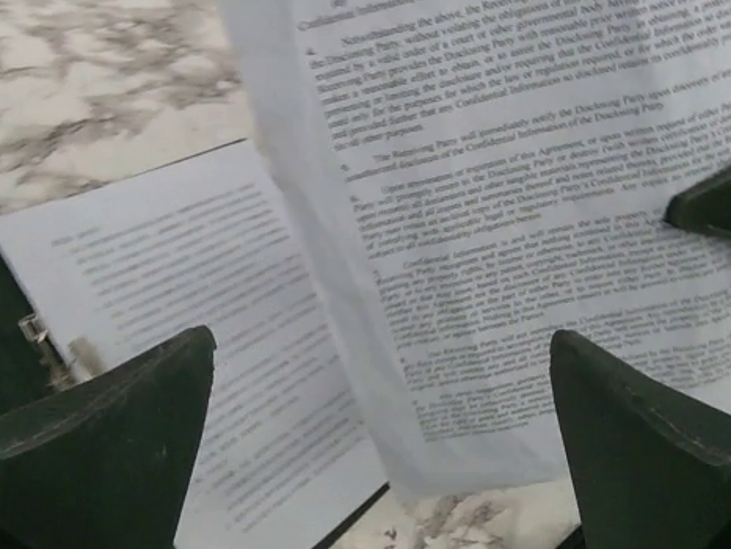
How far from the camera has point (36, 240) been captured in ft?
1.387

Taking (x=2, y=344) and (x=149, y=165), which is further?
(x=149, y=165)

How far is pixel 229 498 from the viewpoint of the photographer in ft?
1.374

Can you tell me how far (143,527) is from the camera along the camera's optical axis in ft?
0.372

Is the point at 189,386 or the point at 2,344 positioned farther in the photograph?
the point at 2,344

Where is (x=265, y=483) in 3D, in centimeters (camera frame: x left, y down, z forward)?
(6.9, 14.5, 43.3)

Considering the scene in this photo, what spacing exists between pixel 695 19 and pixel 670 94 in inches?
1.04

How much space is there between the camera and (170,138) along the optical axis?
50.4 centimetres

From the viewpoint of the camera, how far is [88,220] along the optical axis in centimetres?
44.5

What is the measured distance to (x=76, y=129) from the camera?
469mm

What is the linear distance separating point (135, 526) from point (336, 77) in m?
0.148

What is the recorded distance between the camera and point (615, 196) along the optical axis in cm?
23.2

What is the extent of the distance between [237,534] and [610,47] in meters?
0.366

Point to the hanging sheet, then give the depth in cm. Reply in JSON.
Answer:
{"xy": [527, 163], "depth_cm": 22.4}

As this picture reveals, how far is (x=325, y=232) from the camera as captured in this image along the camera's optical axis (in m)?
0.229

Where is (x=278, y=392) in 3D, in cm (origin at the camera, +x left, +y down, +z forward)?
(6.4, 8.8, 46.3)

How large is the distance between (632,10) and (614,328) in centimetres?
12.8

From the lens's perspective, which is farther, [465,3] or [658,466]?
[465,3]
